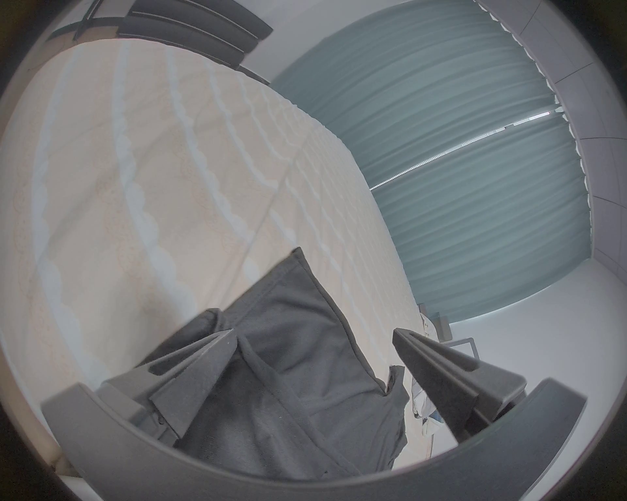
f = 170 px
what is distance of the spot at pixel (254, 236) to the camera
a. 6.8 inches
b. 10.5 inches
a.
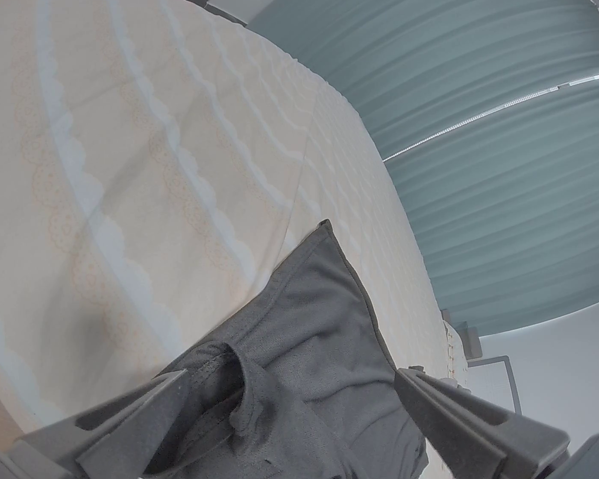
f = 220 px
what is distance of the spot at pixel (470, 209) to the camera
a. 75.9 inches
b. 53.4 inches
b.
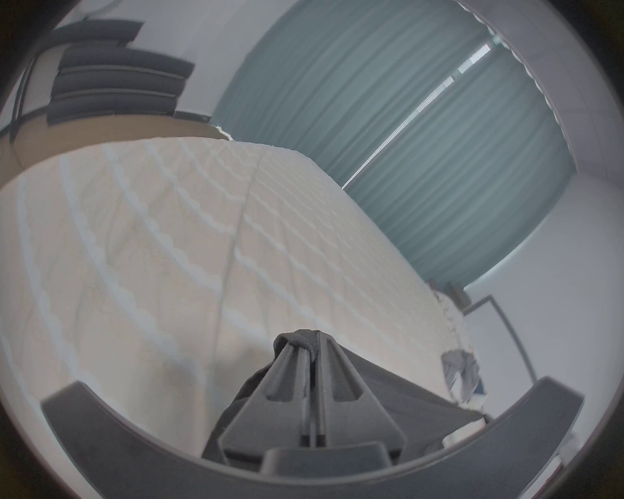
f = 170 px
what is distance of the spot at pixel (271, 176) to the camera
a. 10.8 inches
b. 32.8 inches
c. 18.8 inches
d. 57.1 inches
c.
